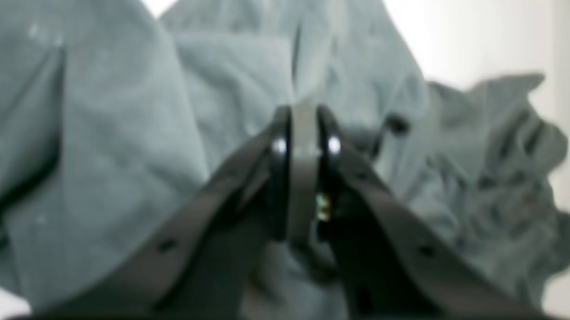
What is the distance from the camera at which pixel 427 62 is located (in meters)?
0.296

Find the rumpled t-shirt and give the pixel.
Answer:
(87, 106)

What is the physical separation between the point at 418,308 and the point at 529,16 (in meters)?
0.493

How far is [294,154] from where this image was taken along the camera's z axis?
0.094 m

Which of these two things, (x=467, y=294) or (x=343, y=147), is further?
(x=343, y=147)

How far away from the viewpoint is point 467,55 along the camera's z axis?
0.325m

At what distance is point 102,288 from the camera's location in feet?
0.179

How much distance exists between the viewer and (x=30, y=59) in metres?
0.144

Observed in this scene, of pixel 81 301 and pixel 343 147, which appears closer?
pixel 81 301

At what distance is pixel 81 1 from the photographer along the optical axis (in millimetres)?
151

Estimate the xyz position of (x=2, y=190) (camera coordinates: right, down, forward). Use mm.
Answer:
(-118, 12, 138)

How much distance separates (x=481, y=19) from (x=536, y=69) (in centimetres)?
12.3

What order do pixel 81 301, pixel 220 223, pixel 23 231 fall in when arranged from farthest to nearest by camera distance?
pixel 23 231, pixel 220 223, pixel 81 301

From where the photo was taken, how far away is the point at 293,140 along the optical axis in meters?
0.097

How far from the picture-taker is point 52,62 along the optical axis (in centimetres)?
14.6

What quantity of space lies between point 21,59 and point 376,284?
169 mm

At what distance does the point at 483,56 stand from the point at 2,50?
0.397 meters

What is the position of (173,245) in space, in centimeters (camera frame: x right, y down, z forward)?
(-2.2, 1.7, 6.5)
